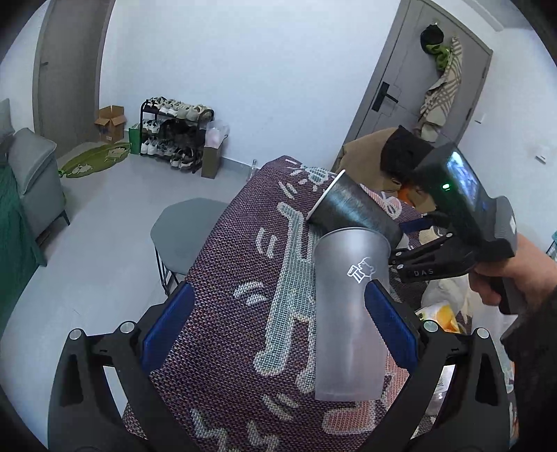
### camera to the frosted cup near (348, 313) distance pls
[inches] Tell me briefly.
Roughly 5.9 inches.

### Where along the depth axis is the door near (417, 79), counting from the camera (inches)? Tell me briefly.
It's 40.4 inches away.

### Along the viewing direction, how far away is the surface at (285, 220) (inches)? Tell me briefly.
About 11.4 inches.

